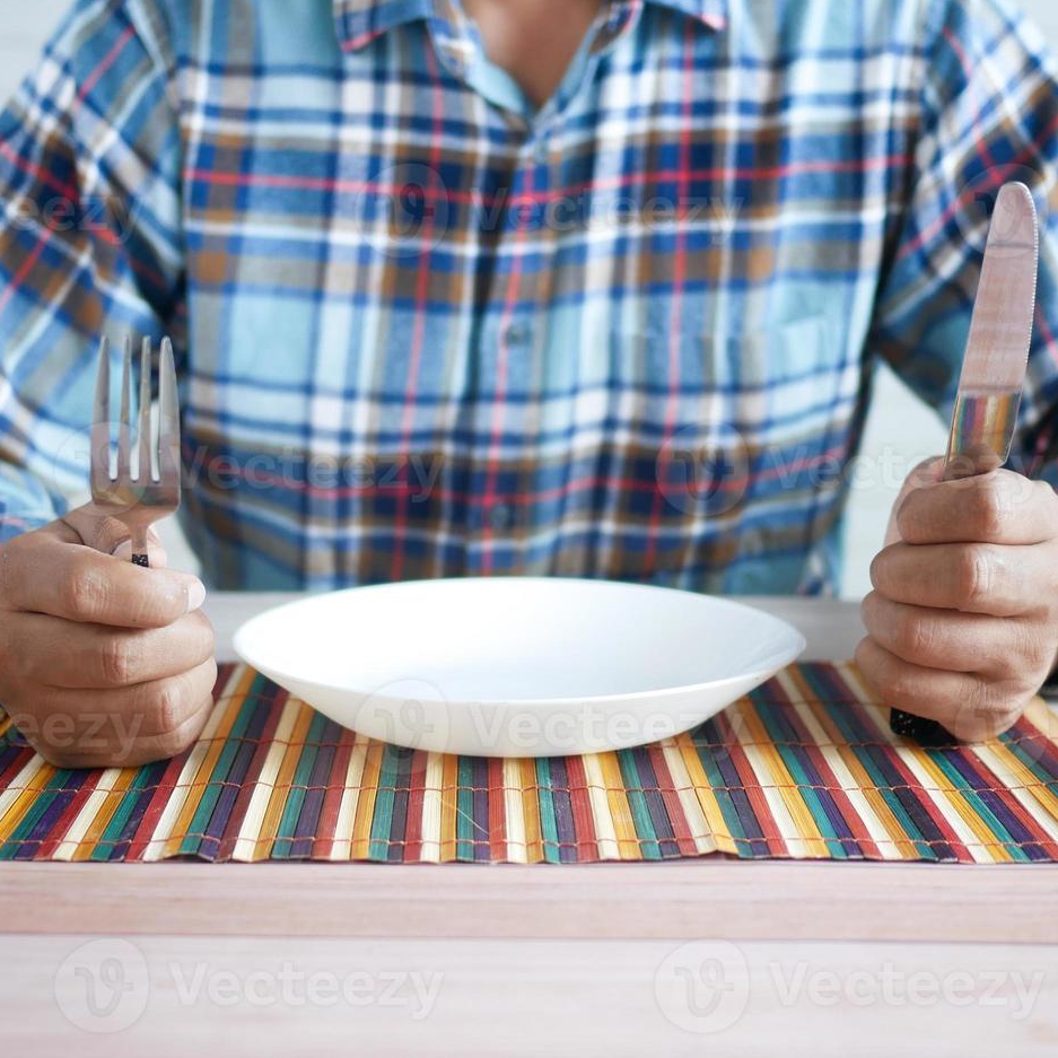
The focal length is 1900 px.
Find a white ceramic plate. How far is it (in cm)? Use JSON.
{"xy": [516, 664], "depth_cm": 76.1}
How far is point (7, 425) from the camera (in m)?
0.964
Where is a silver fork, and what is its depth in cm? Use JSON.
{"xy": [137, 445], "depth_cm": 73.4}
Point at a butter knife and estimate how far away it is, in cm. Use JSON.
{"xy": [989, 372], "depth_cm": 67.5}
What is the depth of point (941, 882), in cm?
58.8
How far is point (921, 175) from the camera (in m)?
1.000
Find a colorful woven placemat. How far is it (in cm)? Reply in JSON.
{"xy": [543, 803], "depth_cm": 64.1}
